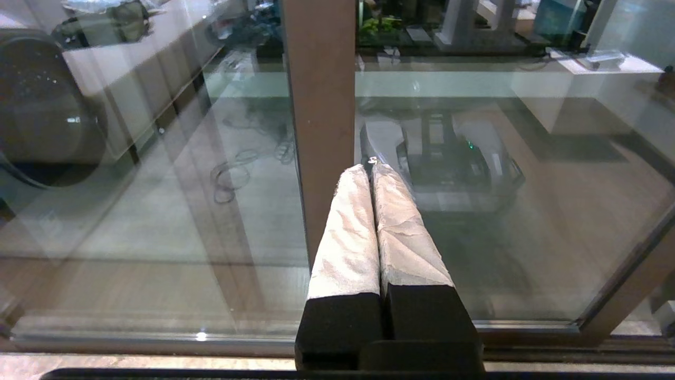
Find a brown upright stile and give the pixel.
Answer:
(319, 105)

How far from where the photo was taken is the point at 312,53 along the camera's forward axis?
0.236 metres

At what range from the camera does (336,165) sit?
0.978 feet
